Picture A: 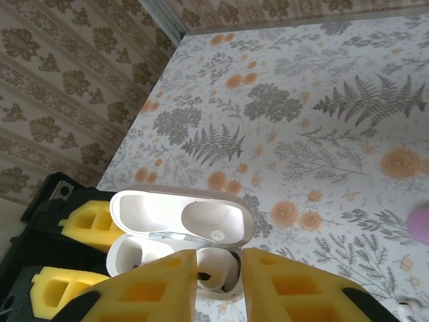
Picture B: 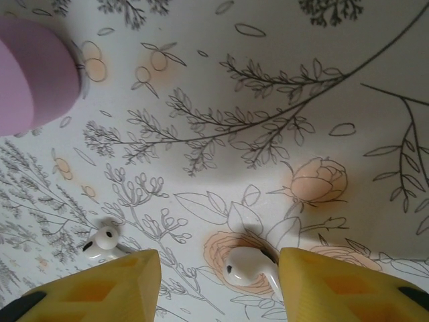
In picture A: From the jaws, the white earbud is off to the right as seen in the photo.
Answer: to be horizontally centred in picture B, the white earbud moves right.
